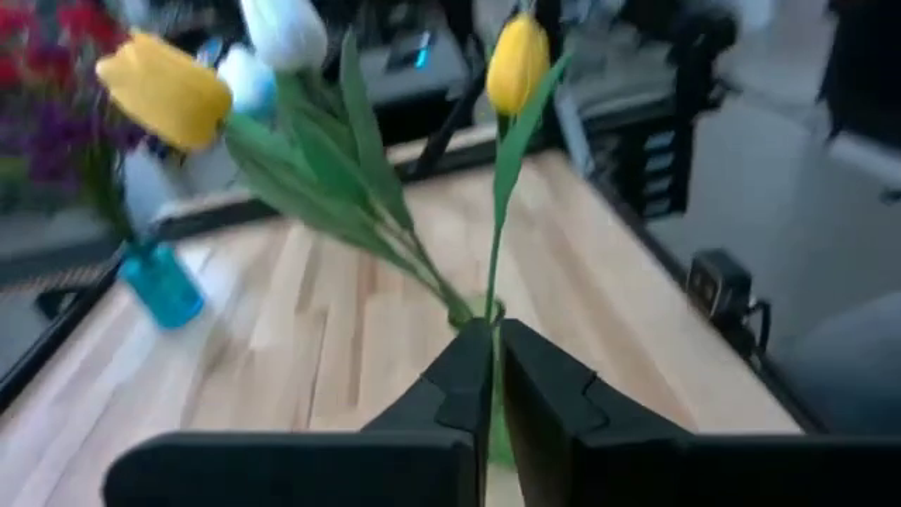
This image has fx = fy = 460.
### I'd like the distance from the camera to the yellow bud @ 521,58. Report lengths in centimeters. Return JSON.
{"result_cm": 23.4}

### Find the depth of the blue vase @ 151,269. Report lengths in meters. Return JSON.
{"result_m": 0.536}

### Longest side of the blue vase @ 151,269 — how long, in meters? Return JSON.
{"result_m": 0.111}

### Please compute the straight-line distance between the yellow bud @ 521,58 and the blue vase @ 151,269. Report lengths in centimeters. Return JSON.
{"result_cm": 51.0}

